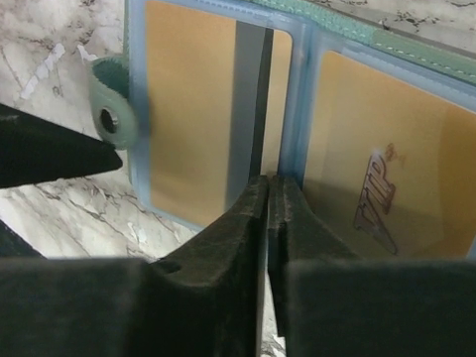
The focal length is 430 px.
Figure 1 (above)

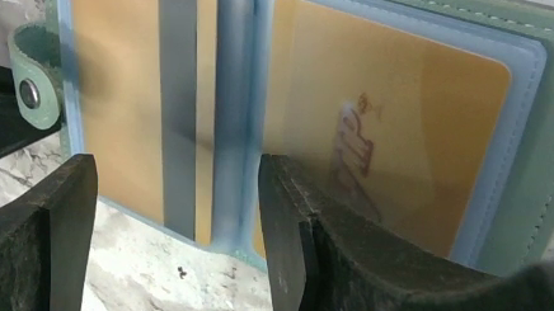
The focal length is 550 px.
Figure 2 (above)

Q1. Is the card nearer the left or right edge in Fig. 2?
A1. Left.

